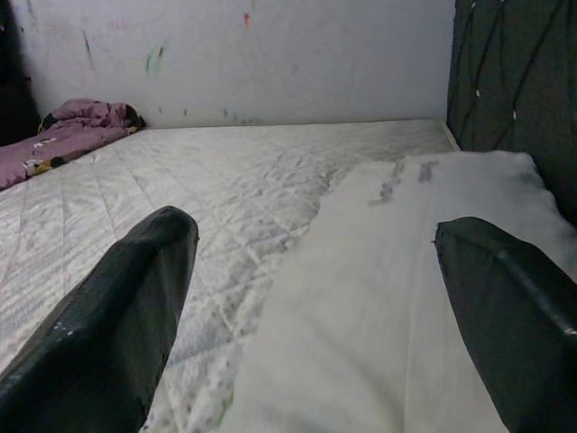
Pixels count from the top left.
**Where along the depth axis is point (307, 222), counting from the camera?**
71.0 centimetres

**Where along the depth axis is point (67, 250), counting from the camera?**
70.0 centimetres

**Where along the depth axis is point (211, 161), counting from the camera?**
110.3 centimetres

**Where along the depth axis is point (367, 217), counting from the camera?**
37.5 centimetres

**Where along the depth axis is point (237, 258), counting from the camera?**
61.8 centimetres

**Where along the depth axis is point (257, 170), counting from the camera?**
99.5 centimetres

